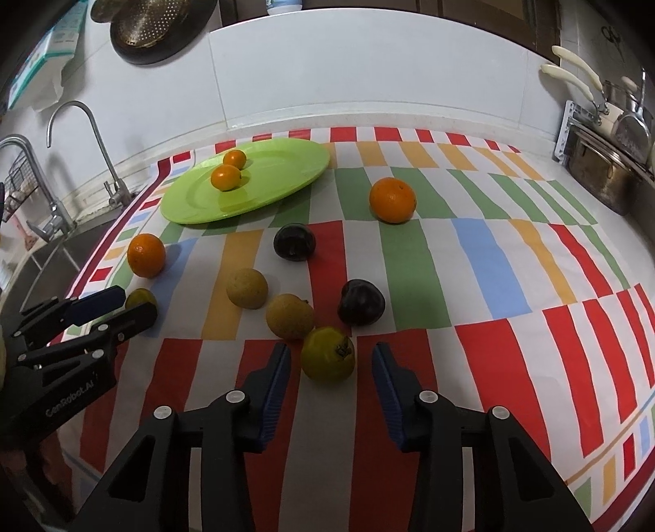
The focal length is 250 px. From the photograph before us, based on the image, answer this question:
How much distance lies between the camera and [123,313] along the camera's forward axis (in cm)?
11.6

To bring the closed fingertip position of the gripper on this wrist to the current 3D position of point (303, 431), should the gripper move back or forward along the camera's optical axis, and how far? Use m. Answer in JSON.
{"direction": "back", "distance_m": 0.020}

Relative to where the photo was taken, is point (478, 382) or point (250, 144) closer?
point (478, 382)

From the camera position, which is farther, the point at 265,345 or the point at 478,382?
the point at 265,345

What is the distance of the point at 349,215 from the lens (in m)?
0.220

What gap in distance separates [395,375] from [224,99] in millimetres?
472

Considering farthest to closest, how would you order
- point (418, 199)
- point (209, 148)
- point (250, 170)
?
point (209, 148), point (250, 170), point (418, 199)

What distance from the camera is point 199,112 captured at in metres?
0.333

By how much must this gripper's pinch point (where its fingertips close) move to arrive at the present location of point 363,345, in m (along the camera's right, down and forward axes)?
(0.017, 0.000, 0.010)

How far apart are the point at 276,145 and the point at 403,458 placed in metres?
0.388

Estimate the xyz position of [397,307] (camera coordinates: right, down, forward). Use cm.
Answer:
(4.1, 1.6, 15.4)

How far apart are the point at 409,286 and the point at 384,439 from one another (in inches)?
3.88

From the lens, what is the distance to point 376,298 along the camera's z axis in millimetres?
137

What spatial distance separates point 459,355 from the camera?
12.8 cm

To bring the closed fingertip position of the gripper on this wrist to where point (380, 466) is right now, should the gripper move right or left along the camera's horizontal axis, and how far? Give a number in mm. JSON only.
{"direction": "right", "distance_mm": 22}

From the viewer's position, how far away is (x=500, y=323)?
137 millimetres

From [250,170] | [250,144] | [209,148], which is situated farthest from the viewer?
[209,148]

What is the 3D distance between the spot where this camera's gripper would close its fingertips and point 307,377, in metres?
0.021

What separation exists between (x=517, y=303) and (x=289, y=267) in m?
0.171

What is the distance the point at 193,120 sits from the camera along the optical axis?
1.122ft

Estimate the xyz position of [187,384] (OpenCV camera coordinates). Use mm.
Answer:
(-88, 63, 127)

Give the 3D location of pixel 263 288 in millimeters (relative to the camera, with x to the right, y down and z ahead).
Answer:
(-43, 4, 153)

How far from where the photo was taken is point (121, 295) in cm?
15.0

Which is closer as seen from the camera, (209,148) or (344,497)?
(344,497)

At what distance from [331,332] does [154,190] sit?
41.8 centimetres

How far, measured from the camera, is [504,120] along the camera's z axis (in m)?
0.342

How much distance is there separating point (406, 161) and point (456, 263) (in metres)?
0.194
